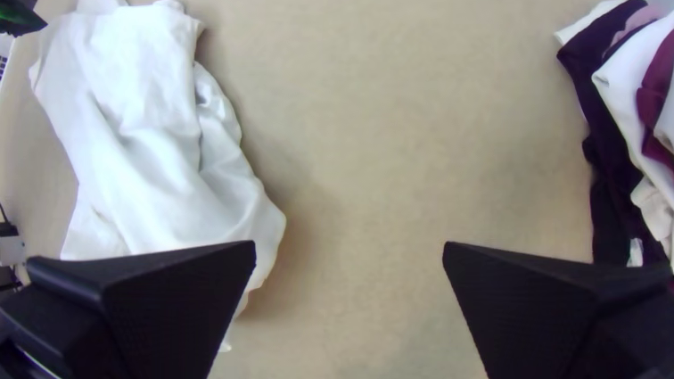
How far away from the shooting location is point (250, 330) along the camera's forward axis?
0.267 metres

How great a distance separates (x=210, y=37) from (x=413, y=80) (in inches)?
8.26

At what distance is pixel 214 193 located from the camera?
213 millimetres

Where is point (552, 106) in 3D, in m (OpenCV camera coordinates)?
(0.208, -0.078, 0.235)

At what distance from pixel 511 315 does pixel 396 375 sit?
24.0cm

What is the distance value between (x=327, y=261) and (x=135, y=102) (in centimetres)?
22.6

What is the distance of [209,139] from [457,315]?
10.57 inches

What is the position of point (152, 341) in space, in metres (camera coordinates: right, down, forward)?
(-0.041, 0.034, 0.052)

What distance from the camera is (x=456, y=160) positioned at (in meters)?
0.247

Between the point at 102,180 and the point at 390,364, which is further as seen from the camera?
the point at 390,364

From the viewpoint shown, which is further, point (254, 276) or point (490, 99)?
point (490, 99)

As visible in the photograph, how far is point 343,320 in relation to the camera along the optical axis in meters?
0.258

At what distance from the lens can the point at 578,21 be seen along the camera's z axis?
0.688 ft

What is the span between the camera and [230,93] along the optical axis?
0.268 m

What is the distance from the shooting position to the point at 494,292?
7.4cm

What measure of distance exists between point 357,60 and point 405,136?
0.081 m

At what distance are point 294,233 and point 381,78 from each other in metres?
0.155

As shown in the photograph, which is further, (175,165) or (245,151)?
(245,151)

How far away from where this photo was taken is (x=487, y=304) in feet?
0.253

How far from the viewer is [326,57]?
0.258 metres

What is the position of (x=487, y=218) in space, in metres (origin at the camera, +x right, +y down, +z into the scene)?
(0.130, 0.026, 0.244)
